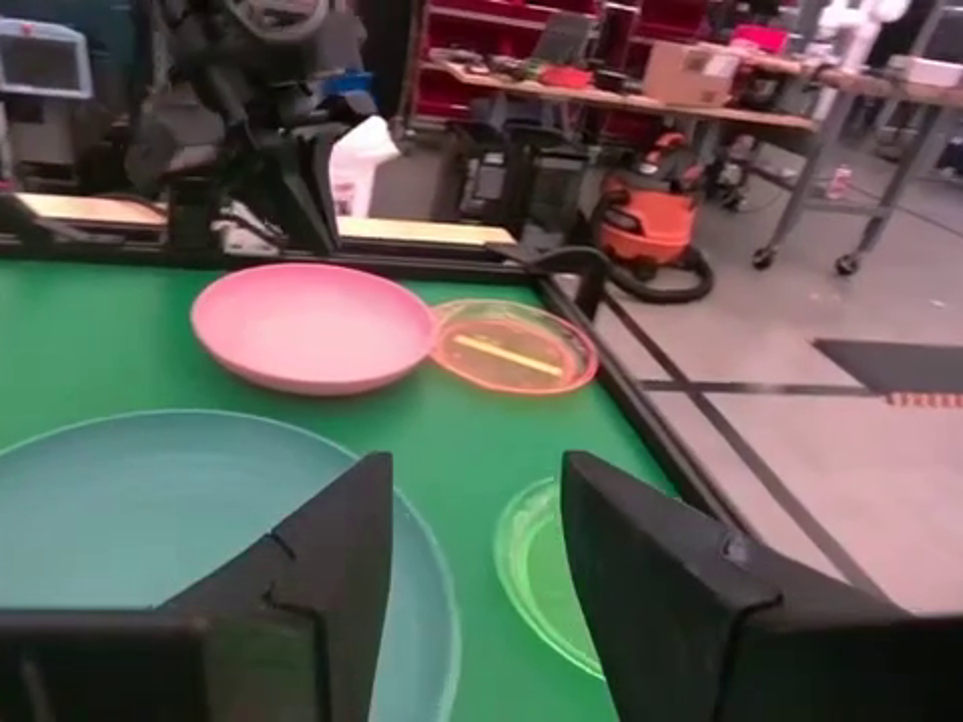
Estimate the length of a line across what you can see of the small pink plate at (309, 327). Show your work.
Physical size ≈ 19.0 cm
Edge pixels: (195, 328), (434, 328)
Apparent size = 434 − 195 = 239 px
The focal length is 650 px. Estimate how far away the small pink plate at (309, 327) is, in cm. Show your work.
Depth = focal length × physical size / apparent size = 650 × 19.0 / 239 = 51.7 cm
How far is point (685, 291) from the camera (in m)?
2.864
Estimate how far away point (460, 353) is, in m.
0.566
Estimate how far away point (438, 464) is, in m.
0.443
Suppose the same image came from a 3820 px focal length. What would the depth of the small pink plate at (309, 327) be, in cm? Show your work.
Depth = focal length × physical size / apparent size = 3820 × 19.0 / 239 = 303.7 cm
